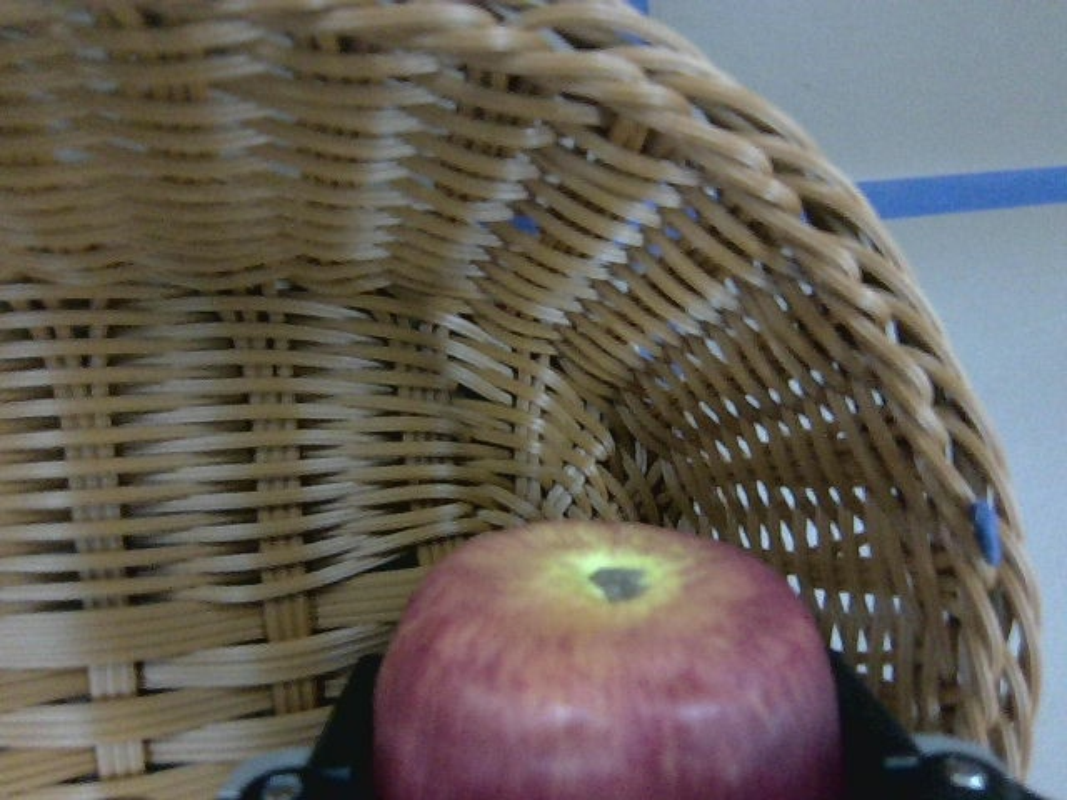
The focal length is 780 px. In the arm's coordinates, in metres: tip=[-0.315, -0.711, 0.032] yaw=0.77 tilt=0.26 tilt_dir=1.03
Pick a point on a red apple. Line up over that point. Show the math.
Red apple: at (611, 665)
Where the gripper would land: (569, 649)
Offset right in the picture: about -0.012 m, after correcting for the viewing angle (in raw pixels, the point is right of the landing spot)
Offset up in the picture: about 0.020 m, after correcting for the viewing angle (in raw pixels, the point is below the landing spot)
Picture right, in the arm's axes = (cos(yaw), sin(yaw)) = (cos(0.77), sin(0.77)) = (0.718, 0.696)
Picture up, in the arm's axes = (-sin(yaw), cos(yaw)) = (-0.696, 0.718)
Move = offset right * picture right + offset up * picture up = -0.012 * (0.718, 0.696) + 0.020 * (-0.696, 0.718) = (-0.023, 0.006) m
Target = tip + move = (-0.315, -0.711) + (-0.023, 0.006) = (-0.338, -0.705) m
Distance to move = sqrt((-0.023)^2 + 0.006^2) = 0.024 m
Lined up before the move (within 0.02 m)? 0.024 >= 0.02, so no
